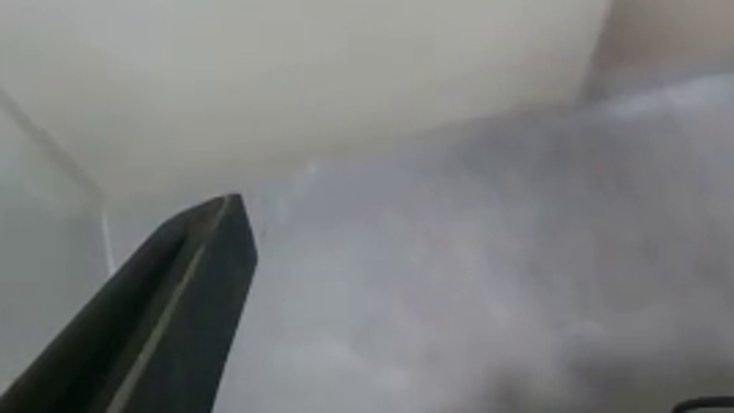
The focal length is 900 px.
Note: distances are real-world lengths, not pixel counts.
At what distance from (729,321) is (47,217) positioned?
0.59 m

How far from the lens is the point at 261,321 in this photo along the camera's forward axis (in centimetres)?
81.7

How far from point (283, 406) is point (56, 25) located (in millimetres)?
406

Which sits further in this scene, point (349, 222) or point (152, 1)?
point (349, 222)

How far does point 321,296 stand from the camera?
828mm

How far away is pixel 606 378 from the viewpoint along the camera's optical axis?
2.573ft

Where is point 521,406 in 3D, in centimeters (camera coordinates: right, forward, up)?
(13.8, 78.1, -17.9)

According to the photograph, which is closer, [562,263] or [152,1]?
[152,1]

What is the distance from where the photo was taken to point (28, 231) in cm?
68.5

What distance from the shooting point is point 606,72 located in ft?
2.33

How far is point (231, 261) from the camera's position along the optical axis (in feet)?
0.71

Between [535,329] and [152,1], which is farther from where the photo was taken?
[535,329]

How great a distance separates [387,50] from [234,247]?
0.39 metres

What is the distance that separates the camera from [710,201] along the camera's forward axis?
0.84m

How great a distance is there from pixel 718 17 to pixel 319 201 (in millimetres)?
397

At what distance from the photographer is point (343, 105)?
2.142 ft

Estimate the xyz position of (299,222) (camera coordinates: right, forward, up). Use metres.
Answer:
(-0.059, 0.853, -0.016)

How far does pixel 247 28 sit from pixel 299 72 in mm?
65

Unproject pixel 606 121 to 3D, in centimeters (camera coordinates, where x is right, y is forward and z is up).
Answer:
(23.9, 87.4, 8.5)

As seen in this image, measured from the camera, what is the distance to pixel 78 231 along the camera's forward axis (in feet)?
2.56

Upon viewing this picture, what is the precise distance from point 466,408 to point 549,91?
28.8 centimetres
